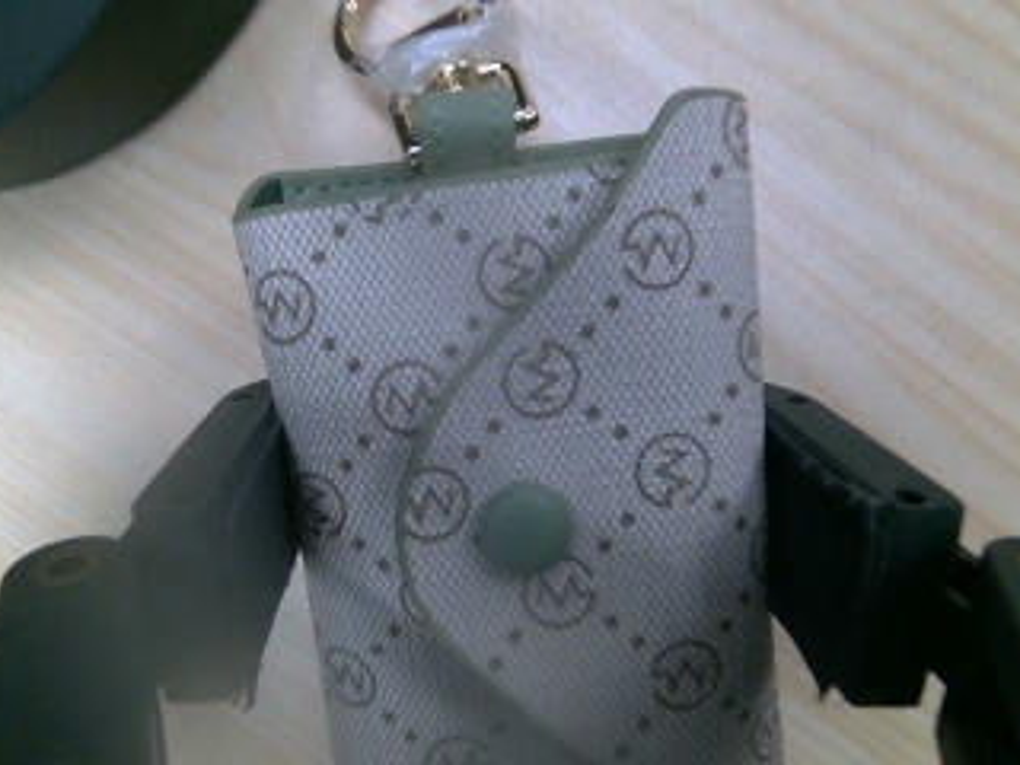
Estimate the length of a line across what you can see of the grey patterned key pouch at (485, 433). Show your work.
Actual size ≈ 5.3 cm
Opposite edges: (292, 443), (760, 419)
Size in the image = √((760 − 292)² + (443 − 419)²) = 469 px
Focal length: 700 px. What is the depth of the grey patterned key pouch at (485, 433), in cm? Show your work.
Distance = focal length × actual size ÷ size in the image = 700 × 5.3 ÷ 469 = 7.9 cm
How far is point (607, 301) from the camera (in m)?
0.072
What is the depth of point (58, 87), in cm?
9.3
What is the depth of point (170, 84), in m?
0.112
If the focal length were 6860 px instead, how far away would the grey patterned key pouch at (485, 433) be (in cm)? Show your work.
Distance = focal length × actual size ÷ size in the image = 6860 × 5.3 ÷ 469 = 77.5 cm
